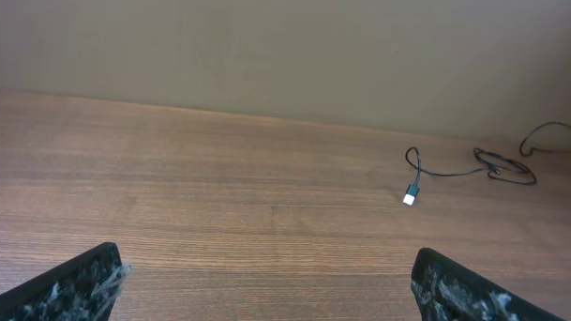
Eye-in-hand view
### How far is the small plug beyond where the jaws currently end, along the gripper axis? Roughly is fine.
31 cm

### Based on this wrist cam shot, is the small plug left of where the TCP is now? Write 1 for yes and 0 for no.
0

